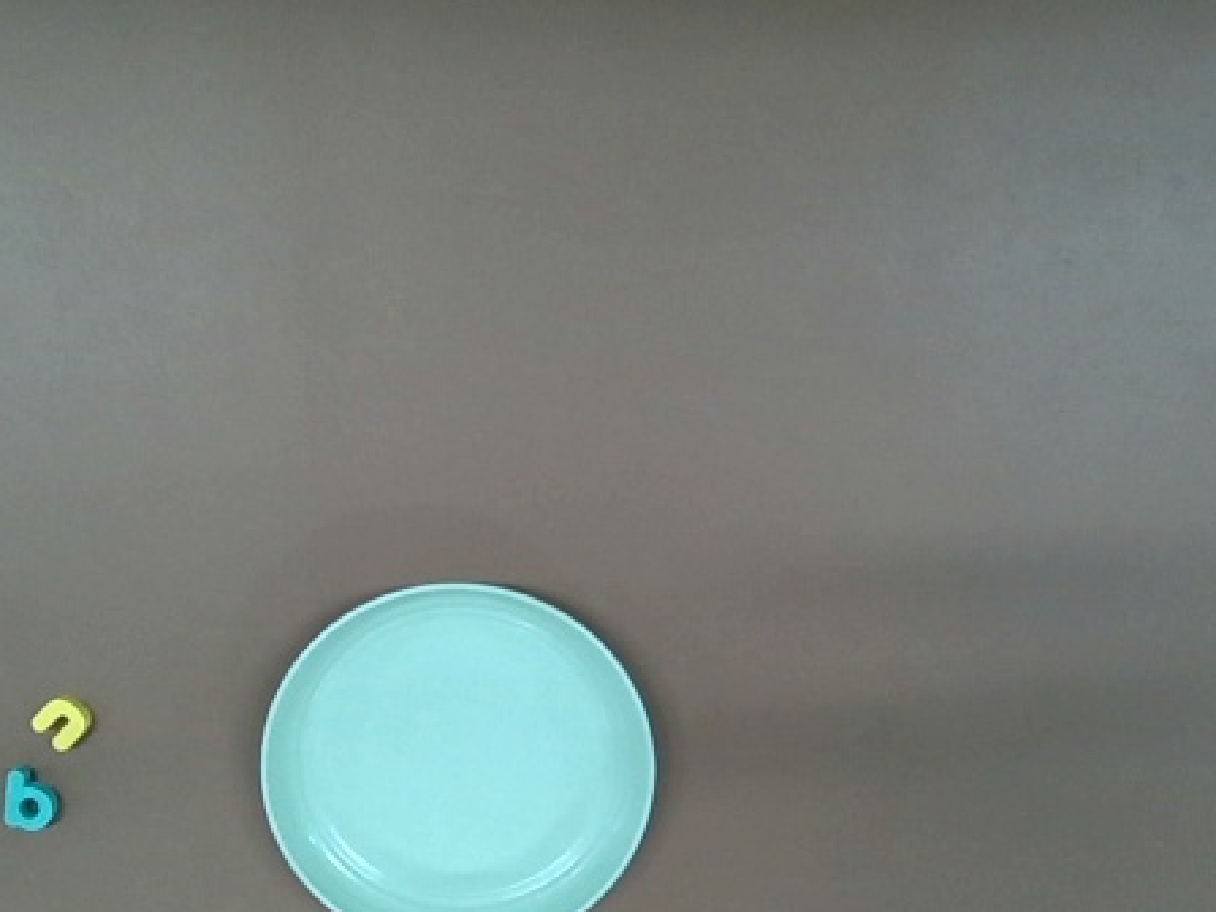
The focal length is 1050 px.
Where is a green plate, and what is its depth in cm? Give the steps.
Position in the image: (454, 766)
Edge pixels: (259, 769), (658, 769)
Span in pixels = 658 − 259 = 399 px
Actual span ≈ 20.1 cm
Distance from the camera = focal length × actual span / span in pixels = 1050 × 20.1 / 399 = 52.9 cm
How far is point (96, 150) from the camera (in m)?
0.49
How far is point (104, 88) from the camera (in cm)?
48.4
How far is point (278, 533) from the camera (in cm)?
52.7
